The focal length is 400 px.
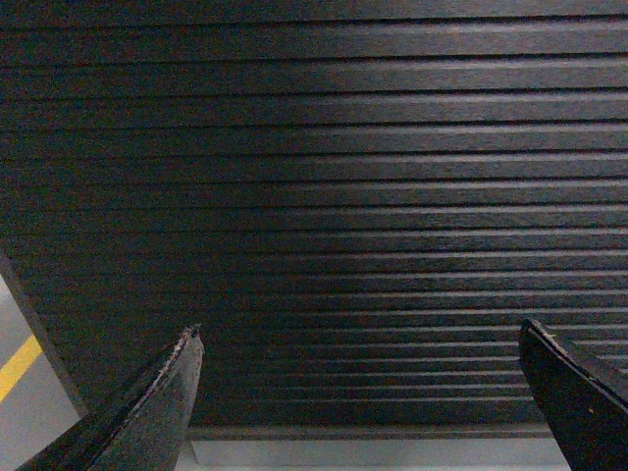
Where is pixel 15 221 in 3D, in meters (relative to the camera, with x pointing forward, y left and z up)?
(0.333, 0.263, 0.017)

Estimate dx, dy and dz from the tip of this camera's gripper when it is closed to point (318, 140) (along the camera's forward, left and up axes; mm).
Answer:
(200, 13, 99)

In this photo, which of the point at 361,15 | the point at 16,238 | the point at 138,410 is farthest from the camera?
the point at 16,238

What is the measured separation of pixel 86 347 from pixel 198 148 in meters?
0.26

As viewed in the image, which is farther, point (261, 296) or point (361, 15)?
point (261, 296)

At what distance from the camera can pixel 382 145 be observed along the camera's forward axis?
0.30 meters

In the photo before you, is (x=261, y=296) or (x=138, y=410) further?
(x=261, y=296)

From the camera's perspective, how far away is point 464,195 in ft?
1.06

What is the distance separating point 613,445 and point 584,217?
12.48 inches

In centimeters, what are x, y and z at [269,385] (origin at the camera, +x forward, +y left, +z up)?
(43.9, 6.1, -16.1)

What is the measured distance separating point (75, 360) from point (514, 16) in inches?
19.76

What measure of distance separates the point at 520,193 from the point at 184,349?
0.31 m

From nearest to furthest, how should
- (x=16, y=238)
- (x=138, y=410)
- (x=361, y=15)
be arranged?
(x=138, y=410) → (x=361, y=15) → (x=16, y=238)

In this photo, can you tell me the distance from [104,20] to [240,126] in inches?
4.27

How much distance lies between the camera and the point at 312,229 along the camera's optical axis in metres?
0.34

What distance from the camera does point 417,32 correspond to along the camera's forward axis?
0.855ft

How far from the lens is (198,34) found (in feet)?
0.86

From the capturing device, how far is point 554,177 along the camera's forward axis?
12.50 inches

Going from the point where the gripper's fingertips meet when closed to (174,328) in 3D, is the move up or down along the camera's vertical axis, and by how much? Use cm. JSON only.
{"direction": "down", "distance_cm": 6.2}

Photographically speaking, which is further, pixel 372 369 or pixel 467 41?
pixel 372 369

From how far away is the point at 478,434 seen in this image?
0.48 meters

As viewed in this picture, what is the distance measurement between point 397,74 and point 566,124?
134mm

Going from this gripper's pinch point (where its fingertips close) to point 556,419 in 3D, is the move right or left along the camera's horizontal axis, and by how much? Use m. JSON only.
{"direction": "right", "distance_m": 0.041}

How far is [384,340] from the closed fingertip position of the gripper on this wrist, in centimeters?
31.5

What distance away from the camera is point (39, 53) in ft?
0.88

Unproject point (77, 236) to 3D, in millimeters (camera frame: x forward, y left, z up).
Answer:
(344, 216, 4)

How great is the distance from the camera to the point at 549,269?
35.8 centimetres
